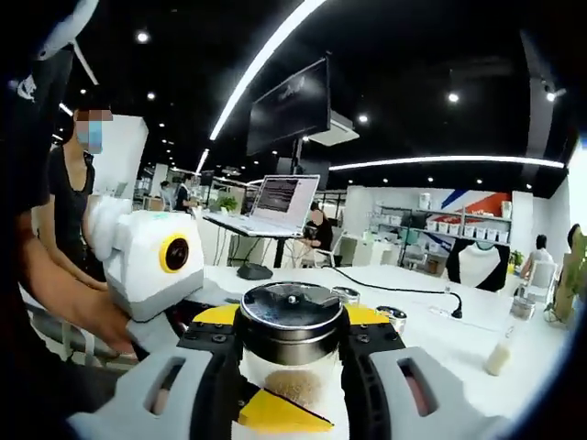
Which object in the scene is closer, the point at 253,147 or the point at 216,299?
the point at 216,299

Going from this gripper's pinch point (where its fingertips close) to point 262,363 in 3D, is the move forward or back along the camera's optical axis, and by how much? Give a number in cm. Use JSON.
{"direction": "back", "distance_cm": 4.5}

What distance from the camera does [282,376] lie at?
0.078 meters

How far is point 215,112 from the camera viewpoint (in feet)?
11.400

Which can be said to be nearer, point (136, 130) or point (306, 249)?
point (306, 249)

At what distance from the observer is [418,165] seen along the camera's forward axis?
4.140 meters

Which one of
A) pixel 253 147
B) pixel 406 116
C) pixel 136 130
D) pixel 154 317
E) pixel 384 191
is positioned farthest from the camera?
pixel 384 191

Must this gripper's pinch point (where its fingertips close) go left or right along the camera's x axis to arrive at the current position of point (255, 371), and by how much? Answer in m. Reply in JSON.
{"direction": "left", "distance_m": 0.032}

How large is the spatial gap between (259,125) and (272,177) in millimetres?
307

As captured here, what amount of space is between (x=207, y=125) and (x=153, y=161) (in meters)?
2.765

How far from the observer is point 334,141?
11.087ft

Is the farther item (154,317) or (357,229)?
(357,229)

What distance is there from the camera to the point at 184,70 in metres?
2.107

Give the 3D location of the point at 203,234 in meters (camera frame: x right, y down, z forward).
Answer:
(-0.935, 0.154, 1.899)

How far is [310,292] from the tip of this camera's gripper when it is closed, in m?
0.022

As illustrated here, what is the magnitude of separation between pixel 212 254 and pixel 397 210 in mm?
5002

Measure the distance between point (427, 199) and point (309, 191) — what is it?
16.356ft

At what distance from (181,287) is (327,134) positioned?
3.491 m

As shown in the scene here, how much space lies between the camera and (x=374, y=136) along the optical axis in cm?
350.6

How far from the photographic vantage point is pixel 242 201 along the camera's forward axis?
19.139 ft

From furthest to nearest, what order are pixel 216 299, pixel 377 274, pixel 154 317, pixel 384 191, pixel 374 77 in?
pixel 384 191 → pixel 374 77 → pixel 377 274 → pixel 216 299 → pixel 154 317

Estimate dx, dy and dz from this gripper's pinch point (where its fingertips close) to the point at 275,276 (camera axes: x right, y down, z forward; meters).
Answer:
(-0.057, 0.107, 0.411)

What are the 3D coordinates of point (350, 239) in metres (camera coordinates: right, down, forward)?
(1.190, 0.405, 3.766)

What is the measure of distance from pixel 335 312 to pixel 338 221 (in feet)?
19.167

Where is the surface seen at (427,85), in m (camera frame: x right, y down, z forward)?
(1.846, -1.817, 1.646)

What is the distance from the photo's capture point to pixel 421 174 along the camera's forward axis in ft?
14.639

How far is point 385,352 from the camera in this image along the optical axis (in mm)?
53
